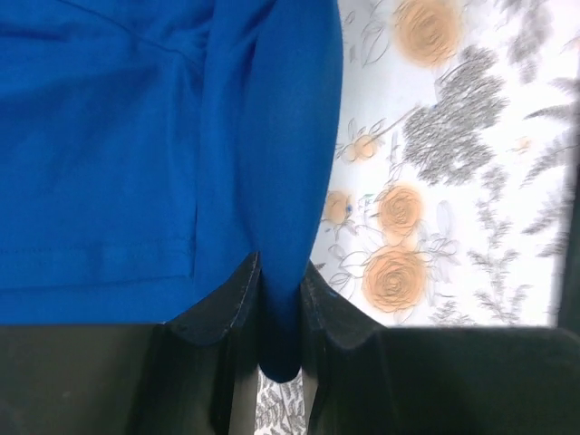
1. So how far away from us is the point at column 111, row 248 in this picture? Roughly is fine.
Approximately 0.20 meters.
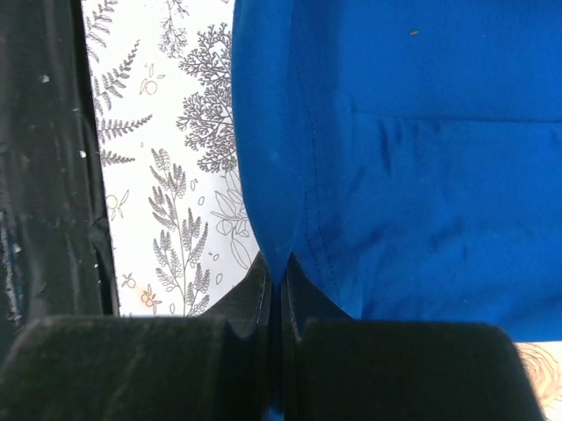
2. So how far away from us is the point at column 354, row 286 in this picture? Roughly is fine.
Approximately 0.18 meters.
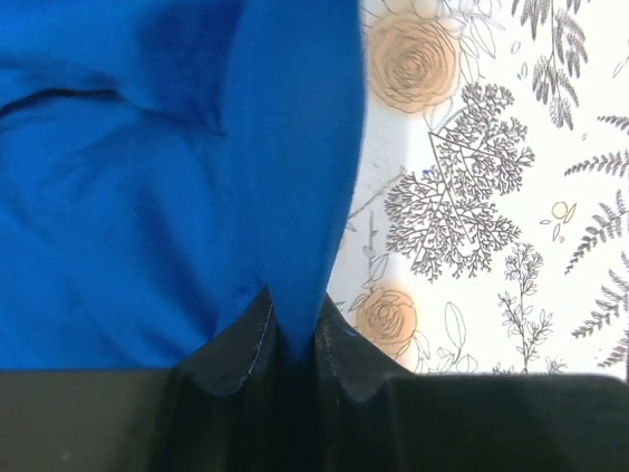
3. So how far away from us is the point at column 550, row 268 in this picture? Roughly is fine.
Approximately 0.19 meters.
